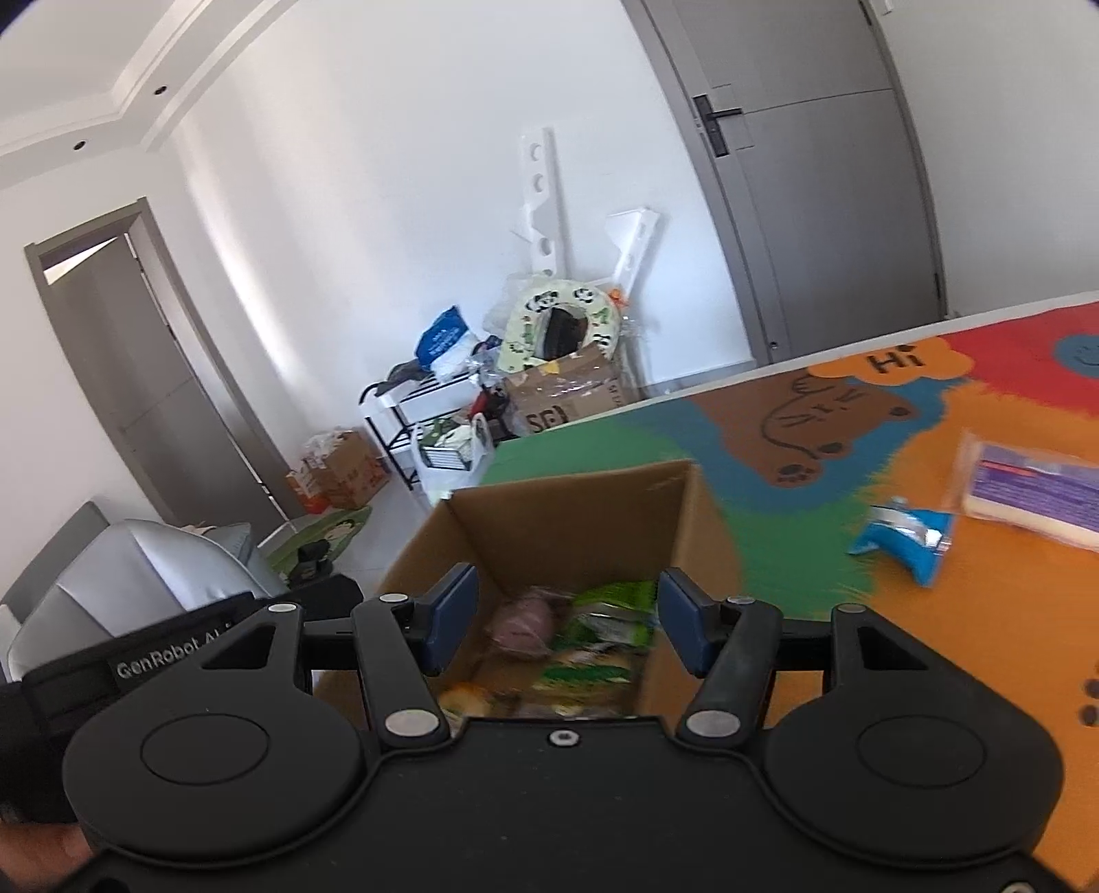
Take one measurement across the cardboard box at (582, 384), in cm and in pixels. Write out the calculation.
Actual size ≈ 39.5 cm
Edges: (516, 410), (620, 370)
Size in pixels = √((620 - 516)² + (410 - 370)²) = 111 px
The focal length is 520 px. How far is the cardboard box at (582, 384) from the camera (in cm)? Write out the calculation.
Depth = focal length · actual size / size in pixels = 520 · 39.5 / 111 = 185.0 cm
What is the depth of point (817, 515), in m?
0.309
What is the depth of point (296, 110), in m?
1.590
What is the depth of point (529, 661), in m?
0.272
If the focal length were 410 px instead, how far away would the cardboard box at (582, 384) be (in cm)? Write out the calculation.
Depth = focal length · actual size / size in pixels = 410 · 39.5 / 111 = 145.9 cm
